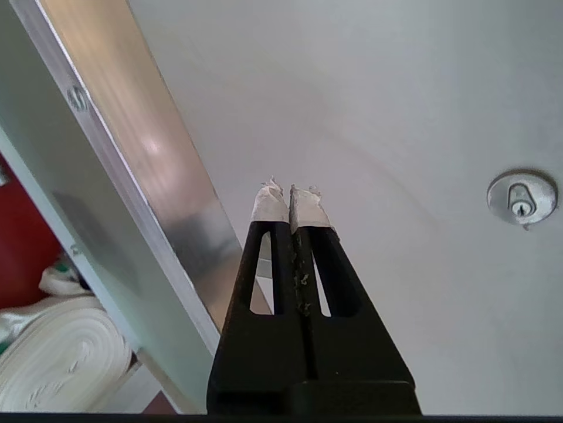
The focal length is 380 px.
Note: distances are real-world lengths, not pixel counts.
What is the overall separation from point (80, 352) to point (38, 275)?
0.178m

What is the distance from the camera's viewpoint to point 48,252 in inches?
28.31

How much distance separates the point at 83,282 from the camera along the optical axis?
0.693m

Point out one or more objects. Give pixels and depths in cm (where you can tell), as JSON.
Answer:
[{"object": "white hose", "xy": [54, 365], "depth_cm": 61.6}, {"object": "silver lock", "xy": [522, 198]}]

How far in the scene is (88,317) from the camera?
665 millimetres

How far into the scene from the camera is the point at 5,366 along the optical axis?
22.19 inches

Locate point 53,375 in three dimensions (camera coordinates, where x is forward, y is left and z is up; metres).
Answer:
(0.615, 0.384, -0.277)

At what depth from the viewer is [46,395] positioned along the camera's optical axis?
602mm

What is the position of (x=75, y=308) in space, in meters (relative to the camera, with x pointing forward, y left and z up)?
(0.655, 0.367, -0.173)

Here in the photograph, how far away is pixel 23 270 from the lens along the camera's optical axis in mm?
683

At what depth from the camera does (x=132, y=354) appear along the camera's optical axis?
0.715 meters

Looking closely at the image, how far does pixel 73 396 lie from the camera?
63.4cm
